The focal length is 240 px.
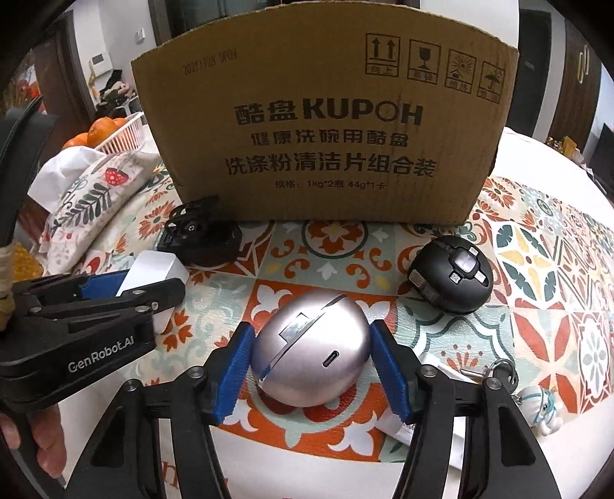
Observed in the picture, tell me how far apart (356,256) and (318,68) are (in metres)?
0.118

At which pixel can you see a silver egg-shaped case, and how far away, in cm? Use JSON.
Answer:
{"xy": [311, 349], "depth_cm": 9.6}

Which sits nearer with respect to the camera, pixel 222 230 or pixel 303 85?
pixel 303 85

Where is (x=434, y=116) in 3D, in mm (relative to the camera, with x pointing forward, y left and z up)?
(94, -65, 77)

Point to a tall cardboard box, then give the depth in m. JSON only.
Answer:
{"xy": [326, 154], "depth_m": 0.124}

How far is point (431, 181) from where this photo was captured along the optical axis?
0.130 meters

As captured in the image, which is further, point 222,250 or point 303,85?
point 222,250

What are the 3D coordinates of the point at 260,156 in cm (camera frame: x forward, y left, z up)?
(12.8, 3.0, 6.4)

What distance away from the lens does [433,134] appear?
10.3cm

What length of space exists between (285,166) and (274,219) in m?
0.050

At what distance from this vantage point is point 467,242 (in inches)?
5.05

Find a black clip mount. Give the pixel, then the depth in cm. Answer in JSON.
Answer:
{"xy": [203, 238], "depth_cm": 14.7}

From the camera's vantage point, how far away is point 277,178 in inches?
5.59

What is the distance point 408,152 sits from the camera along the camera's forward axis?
0.380 ft

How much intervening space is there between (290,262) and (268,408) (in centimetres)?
9.3

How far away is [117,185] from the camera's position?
0.680 ft

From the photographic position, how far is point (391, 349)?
89 mm

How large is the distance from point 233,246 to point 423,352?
137mm

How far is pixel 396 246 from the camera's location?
6.31 inches
